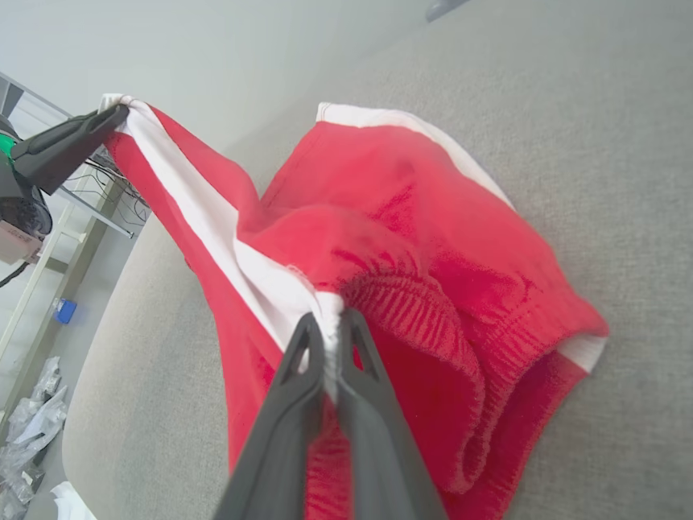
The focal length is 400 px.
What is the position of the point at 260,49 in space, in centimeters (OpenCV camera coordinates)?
(-14.8, -35.8, 69.3)

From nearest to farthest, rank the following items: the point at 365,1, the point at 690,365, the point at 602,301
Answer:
the point at 690,365, the point at 602,301, the point at 365,1

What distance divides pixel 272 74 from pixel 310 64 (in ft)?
0.267

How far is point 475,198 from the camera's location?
0.209 m

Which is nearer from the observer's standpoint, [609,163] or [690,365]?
[690,365]

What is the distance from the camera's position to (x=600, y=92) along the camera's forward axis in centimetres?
21.7

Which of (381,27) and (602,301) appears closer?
(602,301)

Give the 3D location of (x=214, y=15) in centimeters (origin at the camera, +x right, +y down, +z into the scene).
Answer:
(-21.6, -39.8, 65.9)

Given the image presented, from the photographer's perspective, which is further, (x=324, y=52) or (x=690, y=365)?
(x=324, y=52)

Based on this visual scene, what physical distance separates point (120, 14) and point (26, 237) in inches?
24.08

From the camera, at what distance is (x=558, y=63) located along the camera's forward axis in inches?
9.70

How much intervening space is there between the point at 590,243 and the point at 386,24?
542 millimetres

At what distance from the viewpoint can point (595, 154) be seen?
19.8 centimetres

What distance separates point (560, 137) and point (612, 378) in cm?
13.2

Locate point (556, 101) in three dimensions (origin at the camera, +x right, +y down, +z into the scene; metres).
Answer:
(0.117, -0.088, 0.234)

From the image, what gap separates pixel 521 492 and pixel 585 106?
19.2cm

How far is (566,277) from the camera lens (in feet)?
0.570

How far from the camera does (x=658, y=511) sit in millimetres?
117

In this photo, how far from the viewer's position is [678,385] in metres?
0.131

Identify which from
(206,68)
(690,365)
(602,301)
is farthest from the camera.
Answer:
(206,68)

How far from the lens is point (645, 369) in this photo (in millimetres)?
139

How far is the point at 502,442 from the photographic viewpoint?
0.154m

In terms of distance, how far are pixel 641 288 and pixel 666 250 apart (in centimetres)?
1.7
